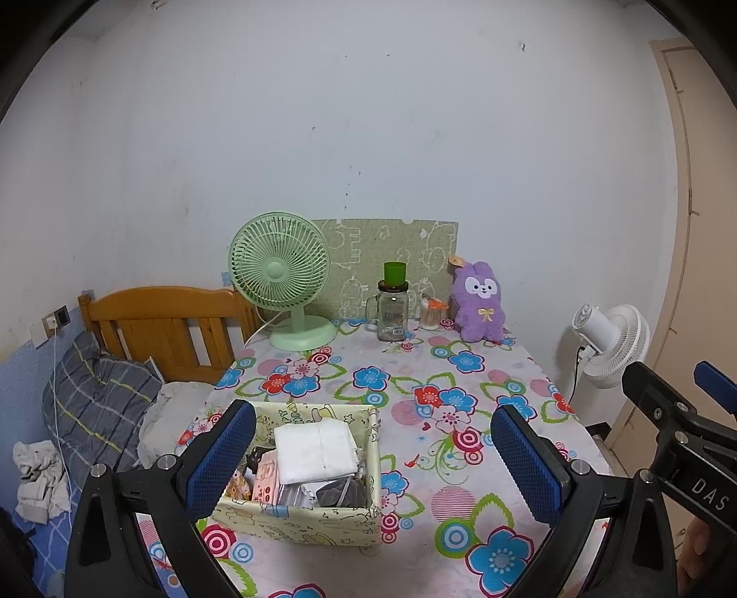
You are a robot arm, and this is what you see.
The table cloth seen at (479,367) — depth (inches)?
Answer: 23.1 inches
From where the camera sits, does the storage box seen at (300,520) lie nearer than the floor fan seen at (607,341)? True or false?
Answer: True
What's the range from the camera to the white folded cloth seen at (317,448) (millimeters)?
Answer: 292 millimeters
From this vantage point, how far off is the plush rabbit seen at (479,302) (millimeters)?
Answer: 681 millimeters
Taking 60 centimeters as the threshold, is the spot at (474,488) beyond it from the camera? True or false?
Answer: False
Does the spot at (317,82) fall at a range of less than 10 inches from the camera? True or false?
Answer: False
